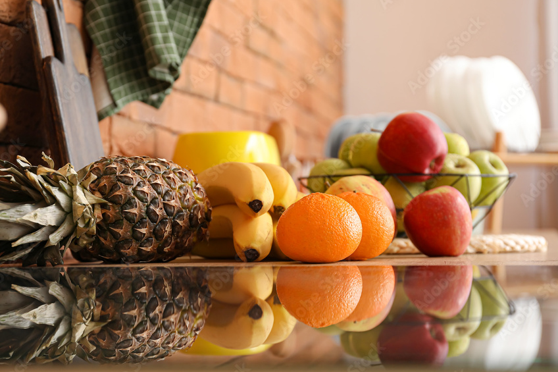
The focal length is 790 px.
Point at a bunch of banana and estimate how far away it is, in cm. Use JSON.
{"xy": [244, 208], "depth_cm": 84.7}
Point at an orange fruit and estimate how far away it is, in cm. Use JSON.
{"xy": [319, 229], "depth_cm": 78.9}
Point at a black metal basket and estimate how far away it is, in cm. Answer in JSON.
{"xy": [430, 184], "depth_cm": 98.5}
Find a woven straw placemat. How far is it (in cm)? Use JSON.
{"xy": [481, 244], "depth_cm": 95.2}
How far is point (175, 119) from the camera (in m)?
1.288
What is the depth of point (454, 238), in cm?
86.6
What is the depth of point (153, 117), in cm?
121.6
